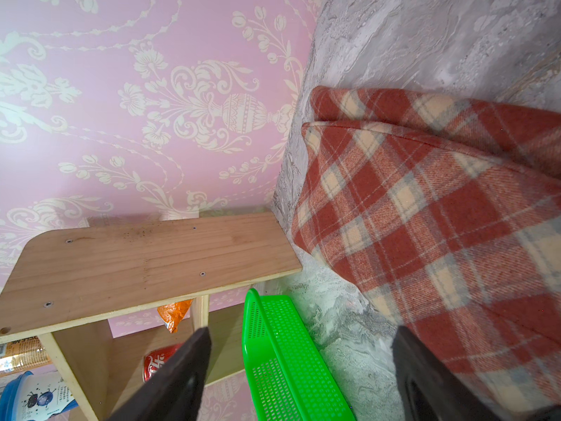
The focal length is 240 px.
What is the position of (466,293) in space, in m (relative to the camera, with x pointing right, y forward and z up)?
(0.172, 0.206, -0.071)

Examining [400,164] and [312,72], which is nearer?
[400,164]

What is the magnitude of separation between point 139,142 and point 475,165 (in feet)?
1.761

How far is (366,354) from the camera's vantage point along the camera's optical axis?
0.364m

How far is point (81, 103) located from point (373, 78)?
0.468 m

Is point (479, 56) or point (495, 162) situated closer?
point (495, 162)

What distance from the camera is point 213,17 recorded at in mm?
398

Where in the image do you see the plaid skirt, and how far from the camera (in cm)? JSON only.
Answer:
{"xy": [471, 219], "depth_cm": 19.9}

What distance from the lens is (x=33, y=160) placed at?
442 millimetres

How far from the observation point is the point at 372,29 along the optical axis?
1.025 ft

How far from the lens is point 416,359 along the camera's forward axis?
0.075m

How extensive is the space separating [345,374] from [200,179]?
0.483 m

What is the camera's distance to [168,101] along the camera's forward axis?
1.491 feet

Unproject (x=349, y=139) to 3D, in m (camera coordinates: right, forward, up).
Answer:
(0.099, 0.324, 0.093)

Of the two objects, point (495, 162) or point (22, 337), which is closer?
point (495, 162)

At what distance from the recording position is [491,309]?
19.0 centimetres

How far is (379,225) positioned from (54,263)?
0.534 metres

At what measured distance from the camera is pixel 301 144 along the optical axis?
502 millimetres
